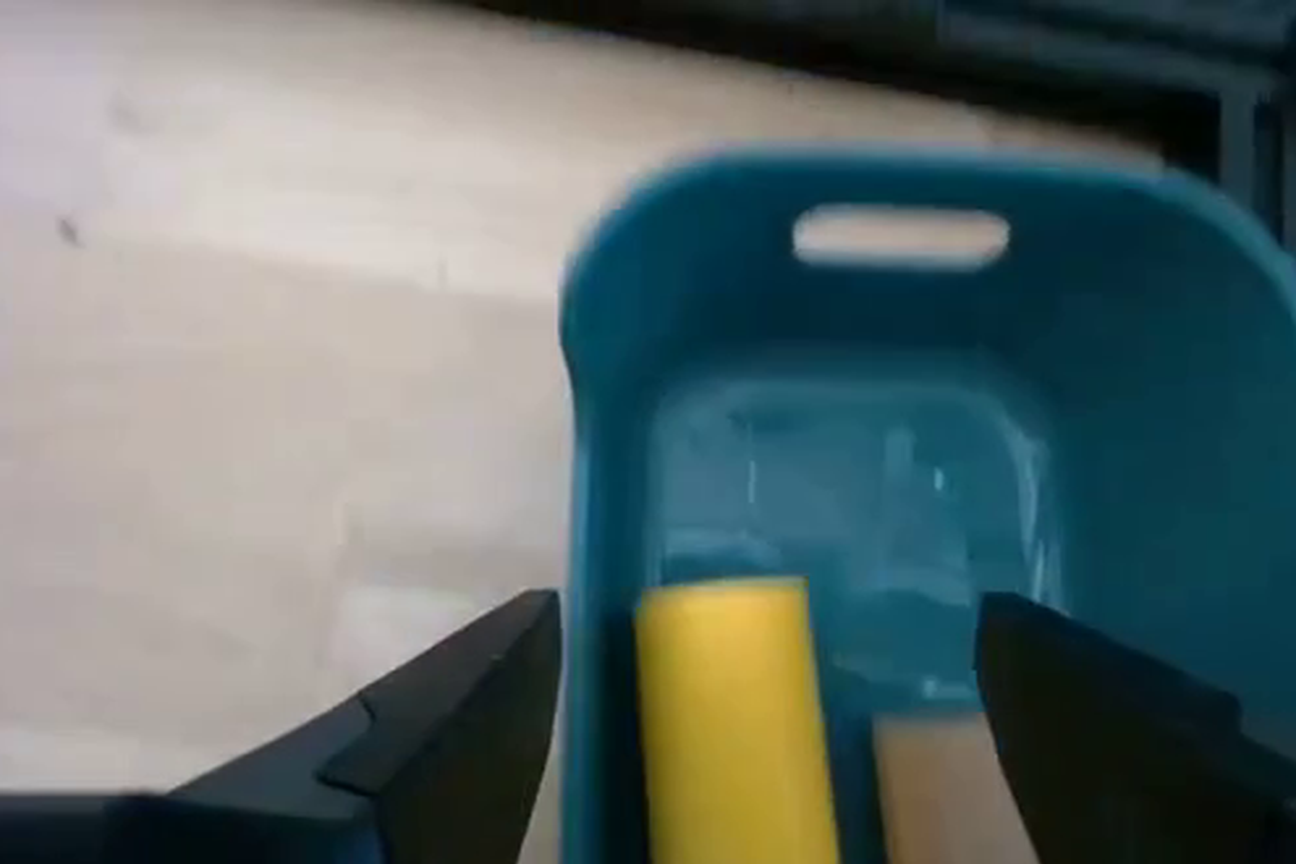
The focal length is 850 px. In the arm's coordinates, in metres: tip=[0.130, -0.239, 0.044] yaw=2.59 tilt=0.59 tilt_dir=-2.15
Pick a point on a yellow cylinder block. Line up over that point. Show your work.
Yellow cylinder block: pixel (731, 734)
Spot straight below the gripper: (751, 627)
Gap right in the picture: about -0.003 m
Gap up in the picture: about -0.016 m
Picture right, in the arm's axes = (cos(yaw), sin(yaw)) = (cos(2.59), sin(2.59)) = (-0.852, 0.524)
Picture up, in the arm's axes = (-sin(yaw), cos(yaw)) = (-0.524, -0.852)
Move = gap right * picture right + gap up * picture up = -0.003 * (-0.852, 0.524) + (-0.016) * (-0.524, -0.852) = (0.011, 0.012) m
Goal = tip + move = (0.130, -0.239) + (0.011, 0.012) = (0.141, -0.227) m
Distance to move = sqrt(0.011^2 + 0.012^2) = 0.016 m
Already lined up (within 0.02 m)? 0.016 < 0.02, so yes
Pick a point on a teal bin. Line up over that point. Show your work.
Teal bin: pixel (1208, 472)
Spot straight below the gripper: (751, 627)
Gap right in the picture: about 0.070 m
Gap up in the picture: about 0.023 m
Picture right, in the arm's axes = (cos(yaw), sin(yaw)) = (cos(2.59), sin(2.59)) = (-0.852, 0.524)
Picture up, in the arm's axes = (-sin(yaw), cos(yaw)) = (-0.524, -0.852)
Move = gap right * picture right + gap up * picture up = 0.070 * (-0.852, 0.524) + 0.023 * (-0.524, -0.852) = (-0.072, 0.017) m
Goal = tip + move = (0.130, -0.239) + (-0.072, 0.017) = (0.058, -0.222) m
Distance to move = sqrt((-0.072)^2 + 0.017^2) = 0.074 m
Already lined up (within 0.02 m)? 0.074 >= 0.02, so no
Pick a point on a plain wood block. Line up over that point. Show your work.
Plain wood block: pixel (959, 812)
Spot straight below the gripper: (751, 627)
Gap right in the picture: about 0.035 m
Gap up in the picture: about -0.029 m
Picture right, in the arm's axes = (cos(yaw), sin(yaw)) = (cos(2.59), sin(2.59)) = (-0.852, 0.524)
Picture up, in the arm's axes = (-sin(yaw), cos(yaw)) = (-0.524, -0.852)
Move = gap right * picture right + gap up * picture up = 0.035 * (-0.852, 0.524) + (-0.029) * (-0.524, -0.852) = (-0.015, 0.043) m
Goal = tip + move = (0.130, -0.239) + (-0.015, 0.043) = (0.115, -0.196) m
Distance to move = sqrt((-0.015)^2 + 0.043^2) = 0.046 m
Already lined up (within 0.02 m)? 0.046 >= 0.02, so no
